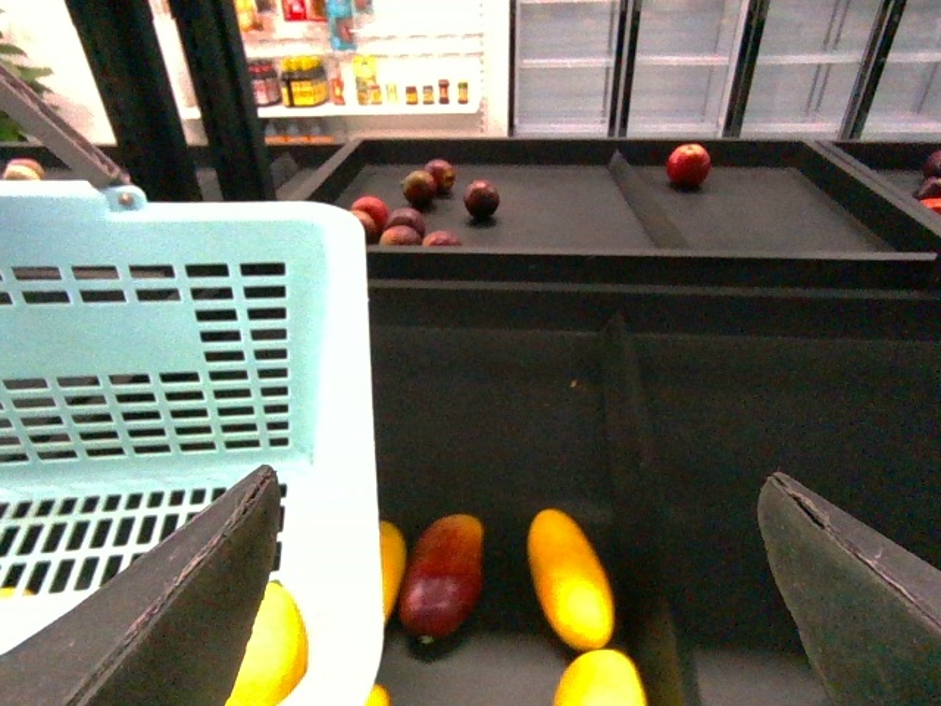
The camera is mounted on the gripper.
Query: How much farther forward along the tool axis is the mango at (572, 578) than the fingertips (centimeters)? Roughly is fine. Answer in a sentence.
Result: The axial distance from the jaws to the mango at (572, 578) is 25 cm.
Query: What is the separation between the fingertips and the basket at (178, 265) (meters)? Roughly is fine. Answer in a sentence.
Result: The basket at (178, 265) lies roughly 0.30 m from the fingertips.
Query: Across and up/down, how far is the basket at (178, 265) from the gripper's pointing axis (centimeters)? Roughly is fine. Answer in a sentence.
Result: To center the basket at (178, 265) on the tool axis, the gripper moves 17 cm to the left and 5 cm down.
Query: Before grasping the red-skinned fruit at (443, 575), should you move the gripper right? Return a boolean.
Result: False
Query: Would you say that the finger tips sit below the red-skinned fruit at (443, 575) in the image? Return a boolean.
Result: False.
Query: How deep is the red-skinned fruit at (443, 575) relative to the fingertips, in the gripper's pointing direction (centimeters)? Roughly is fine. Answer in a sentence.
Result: In the pointing direction, the distance still to close between the jaws and the red-skinned fruit at (443, 575) is 25 cm.
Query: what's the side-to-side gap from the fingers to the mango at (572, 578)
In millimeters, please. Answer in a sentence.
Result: With respect to the gripper tips, the lateral displacement of the mango at (572, 578) is 75 mm to the right.
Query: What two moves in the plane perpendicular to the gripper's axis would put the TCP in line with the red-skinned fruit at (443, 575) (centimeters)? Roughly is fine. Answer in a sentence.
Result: The in-plane displacement from the gripper axis to the red-skinned fruit at (443, 575) amounts to 3 cm to the left and 32 cm down.
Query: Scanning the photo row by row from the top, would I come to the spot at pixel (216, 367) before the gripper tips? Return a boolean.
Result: True.
